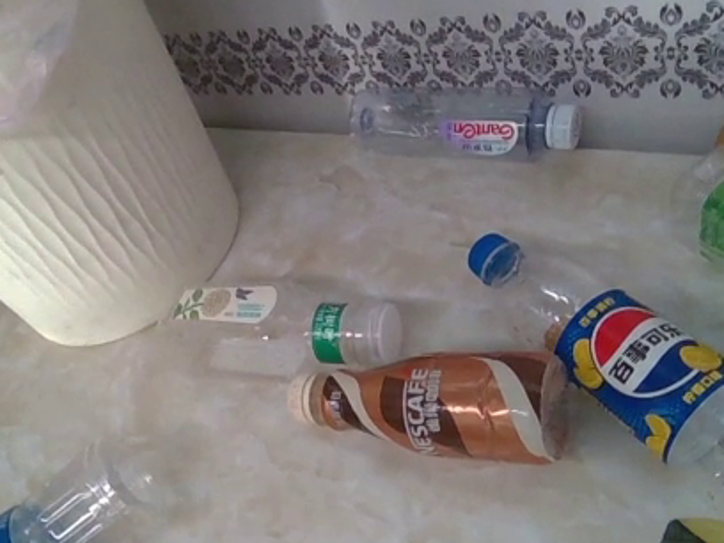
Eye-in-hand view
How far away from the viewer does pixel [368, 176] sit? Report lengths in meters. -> 0.605 m
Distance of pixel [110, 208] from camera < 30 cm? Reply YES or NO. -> NO
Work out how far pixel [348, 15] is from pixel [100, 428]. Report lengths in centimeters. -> 37.9 cm
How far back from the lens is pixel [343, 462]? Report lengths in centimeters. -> 42.4 cm
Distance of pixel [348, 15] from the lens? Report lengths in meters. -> 0.572 m
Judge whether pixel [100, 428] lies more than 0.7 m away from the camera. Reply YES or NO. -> NO
